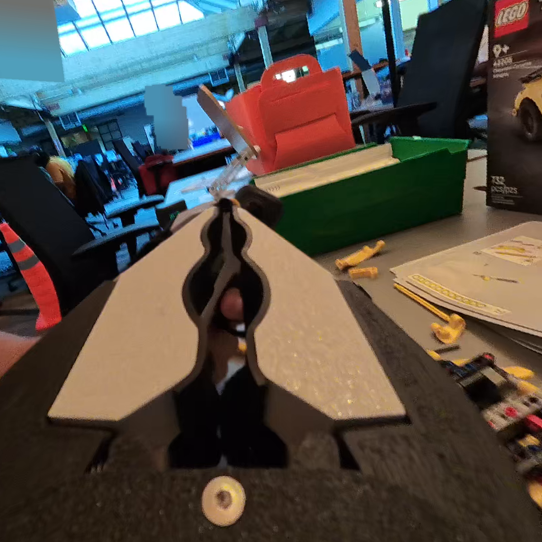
Less than 40 cm from the camera: is that where the point at (262,88) is?
no
distance from camera to the point at (380,366) (cm)?
about 7.7 cm
What is the distance between the camera and the point at (49,339) (cm)?
about 7.4 cm
closest to cam between the point at (357,140) and the point at (533,94)?
the point at (533,94)
Length of the straight line joining the point at (262,88) and the point at (63,232) (cm)?
about 76.9 cm
Which would the camera see as farther away: the point at (63,232) or the point at (191,495)?
the point at (63,232)
